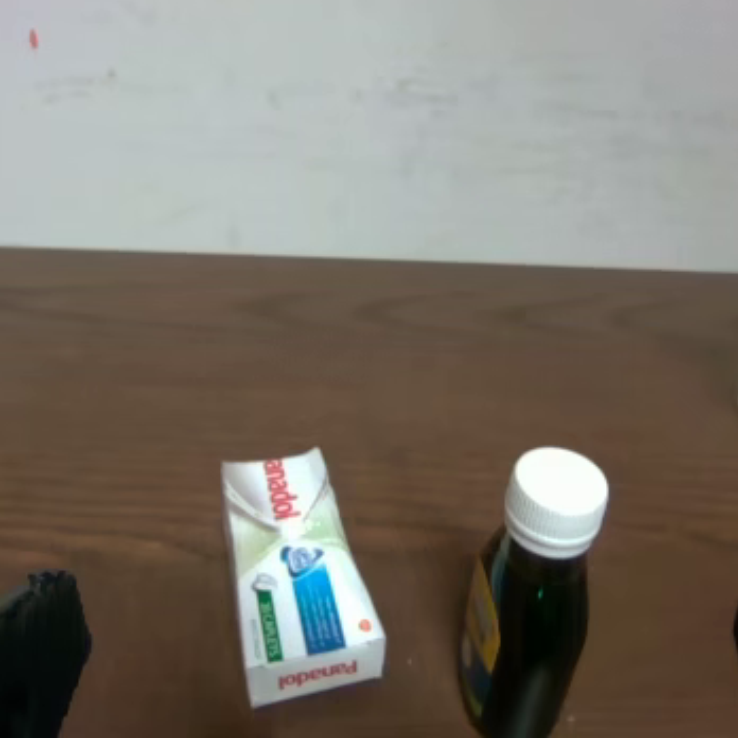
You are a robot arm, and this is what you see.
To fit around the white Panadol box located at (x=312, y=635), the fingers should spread 47mm.
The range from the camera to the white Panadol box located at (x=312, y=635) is 248mm.
